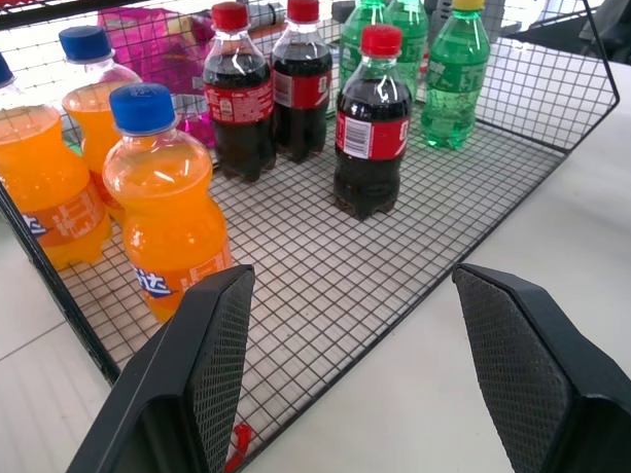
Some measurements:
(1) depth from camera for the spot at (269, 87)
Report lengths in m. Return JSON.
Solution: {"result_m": 0.365}
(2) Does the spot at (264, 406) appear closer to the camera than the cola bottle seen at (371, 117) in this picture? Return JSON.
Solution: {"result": true}
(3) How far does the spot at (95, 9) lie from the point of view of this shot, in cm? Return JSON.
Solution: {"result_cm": 14.8}
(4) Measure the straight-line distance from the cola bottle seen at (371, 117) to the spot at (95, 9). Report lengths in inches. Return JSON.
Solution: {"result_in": 8.0}
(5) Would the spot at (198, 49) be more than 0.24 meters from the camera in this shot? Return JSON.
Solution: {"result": true}
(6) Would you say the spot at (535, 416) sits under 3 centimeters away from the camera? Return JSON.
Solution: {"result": false}
